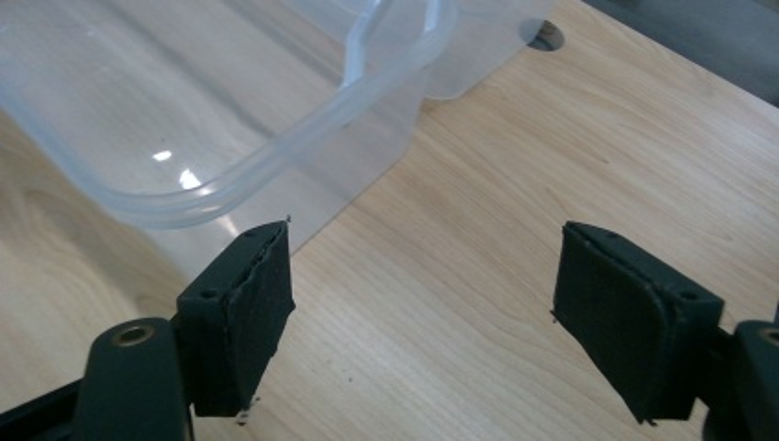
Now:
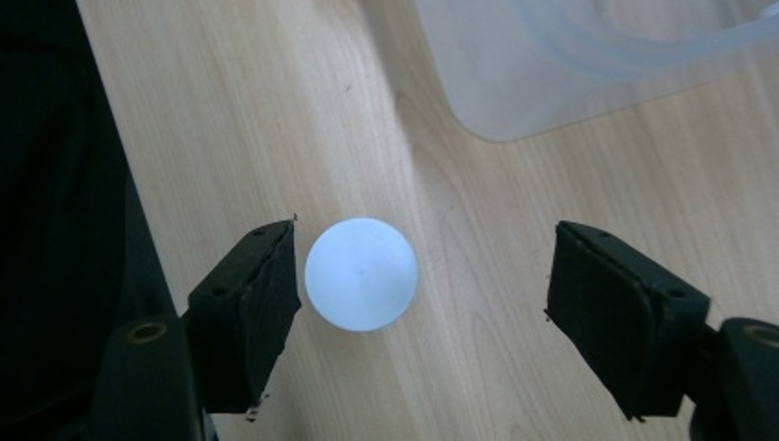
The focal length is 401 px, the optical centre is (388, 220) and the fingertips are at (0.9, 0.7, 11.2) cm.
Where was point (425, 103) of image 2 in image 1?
[168, 294]
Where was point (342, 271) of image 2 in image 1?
out of view
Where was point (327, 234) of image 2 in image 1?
out of view
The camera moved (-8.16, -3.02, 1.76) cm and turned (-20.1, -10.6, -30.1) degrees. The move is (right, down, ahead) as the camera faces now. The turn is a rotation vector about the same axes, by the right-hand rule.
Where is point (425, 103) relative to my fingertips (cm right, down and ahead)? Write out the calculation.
Match in image 1: (168, 294)
Lens distortion: small
Without the rotation = (168, 294) rotated by (20.1, 10.6, 30.1) degrees = (276, 60)
Shift in x = 276 - 425 = -149 px
Pixels from centre = 276 - 388 = -112 px
Depth = (focal length × move right - pixels from centre × move ahead) / shift = (401 × (-8.16) - (-112) × 1.76) / (-149) = (-3272.16 - (-197.12)) / (-149) = -3075.04 / (-149) = 20.6 cm
Right of the camera = (x - centre x) × depth / focal length = (425 - 388) × 20.6 / 401 = 1.9 cm
Down from the camera = (y - centre y) × depth / focal length = (103 - 220) × 20.6 / 401 = -6.0 cm
From the fingertips = (right, down, depth) - fingertips = (1.9, -6.0, 20.6) - (0.9, 0.7, 11.2) = (1.0, -6.7, 9.4) cm
Would closing now pinch that exact spot? no
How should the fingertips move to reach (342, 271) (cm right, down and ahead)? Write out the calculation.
Match in image 1: out of view, so can't triangulate
Estimated depth ≈ 14.1 cm
Right of the camera = (x - centre x) × depth / focal length = (342 - 388) × 14.1 / 401 = -1.6 cm
Down from the camera = (y - centre y) × depth / focal length = (271 - 220) × 14.1 / 401 = 1.8 cm
From the fingertips = (right, down, depth) - fingertips = (-1.6, 1.8, 14.1) - (0.9, 0.7, 11.2) = (-2.5, 1.1, 2.9) cm
Would closing now pinch that exact spot? no
